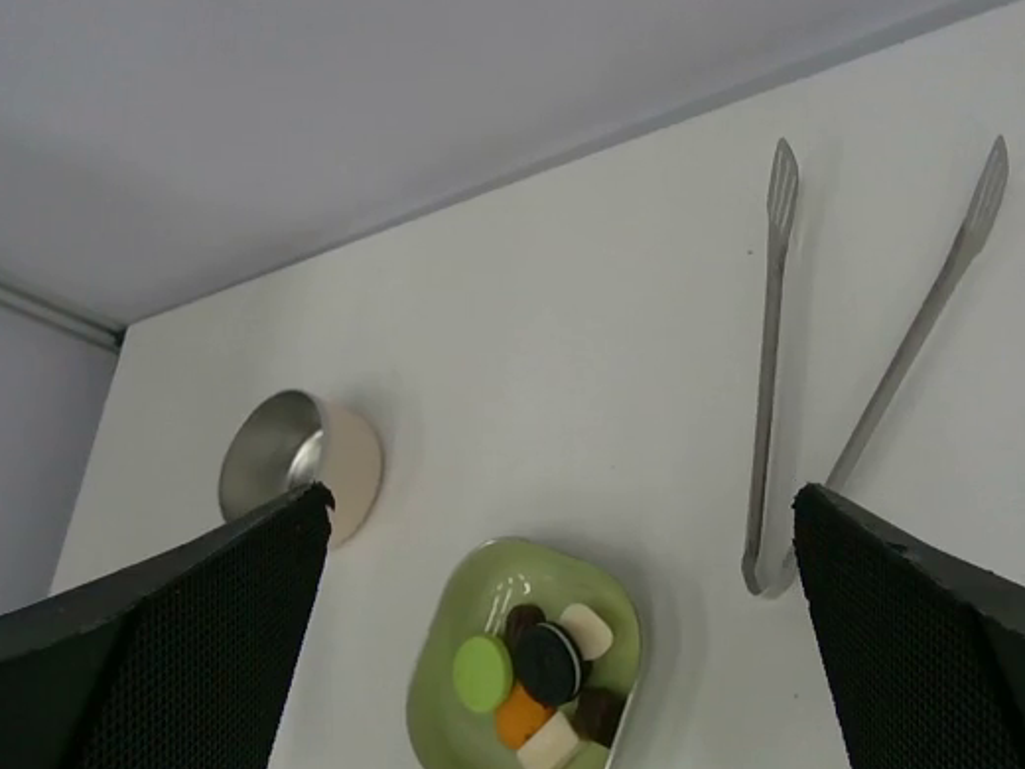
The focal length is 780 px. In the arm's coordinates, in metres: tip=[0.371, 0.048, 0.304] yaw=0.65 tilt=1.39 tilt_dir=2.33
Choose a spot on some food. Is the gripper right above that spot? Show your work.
Food: pixel (521, 716)
Going straight down, the gripper lands at: (868, 679)
Offset right in the image ≈ -0.194 m
Offset up in the image ≈ -0.008 m
Image right, in the arm's axes = (cos(yaw), sin(yaw)) = (cos(0.65), sin(0.65)) = (0.796, 0.605)
Image up, in the arm's axes = (-sin(yaw), cos(yaw)) = (-0.605, 0.796)
Move = offset right × image right + offset up × image up = -0.194 × (0.796, 0.605) + (-0.008) × (-0.605, 0.796) = (-0.150, -0.124) m
New position = tip + move = (0.371, 0.048) + (-0.150, -0.124) = (0.221, -0.076) m
Length of the move = √((-0.150)² + (-0.124)²) = 0.195 m
Lined up (within 0.02 m)? 0.195 ≥ 0.02, so no
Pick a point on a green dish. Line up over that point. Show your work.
Green dish: pixel (511, 572)
Going straight down, the gripper lands at: (868, 679)
Offset right in the image ≈ -0.197 m
Offset up in the image ≈ 0.074 m
Image right, in the arm's axes = (cos(yaw), sin(yaw)) = (cos(0.65), sin(0.65)) = (0.796, 0.605)
Image up, in the arm's axes = (-sin(yaw), cos(yaw)) = (-0.605, 0.796)
Move = offset right × image right + offset up × image up = -0.197 × (0.796, 0.605) + 0.074 × (-0.605, 0.796) = (-0.202, -0.060) m
New position = tip + move = (0.371, 0.048) + (-0.202, -0.060) = (0.169, -0.012) m
Length of the move = √((-0.202)² + (-0.060)²) = 0.211 m
Lined up to begin with (within 0.02 m)? 0.211 ≥ 0.02, so no
